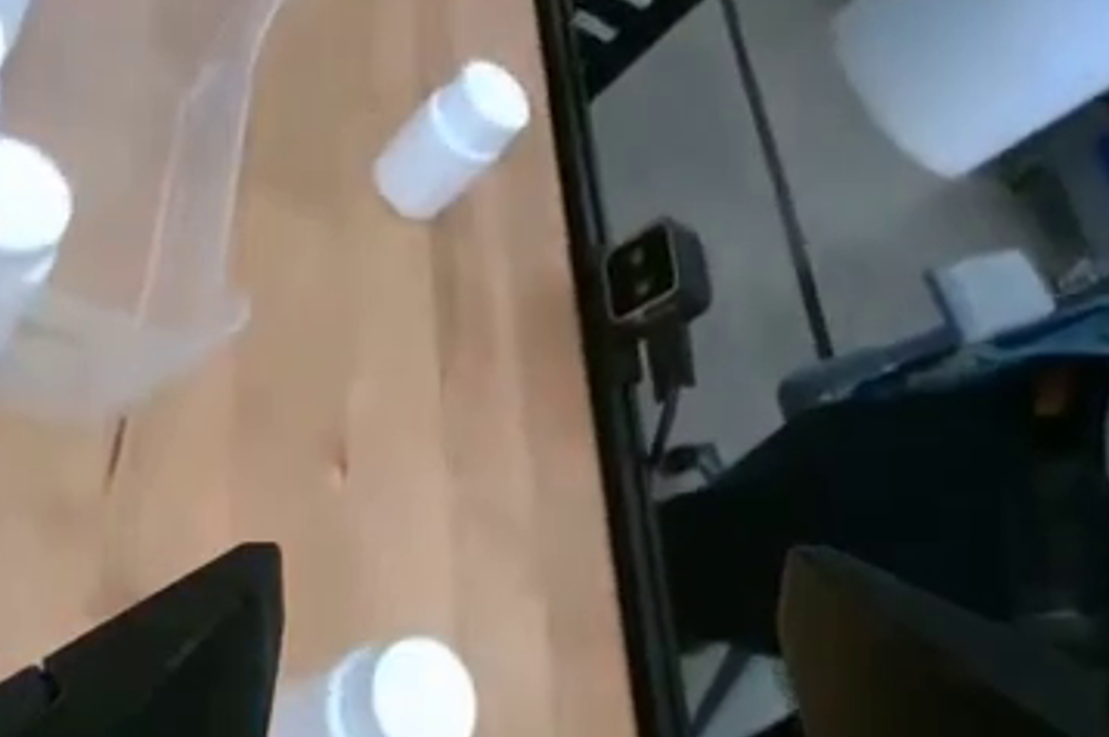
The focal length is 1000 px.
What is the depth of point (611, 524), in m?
0.48
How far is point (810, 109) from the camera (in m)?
2.59
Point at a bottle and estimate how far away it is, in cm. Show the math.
Position in the image: (472, 116)
Edge pixels: (389, 203), (512, 80)
Size in the image = √((512 − 389)² + (203 − 80)²) = 174 px
True size ≈ 8.0 cm
Depth = focal length × true size / size in the image = 1000 × 8.0 / 174 = 46.0 cm
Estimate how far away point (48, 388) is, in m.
0.33
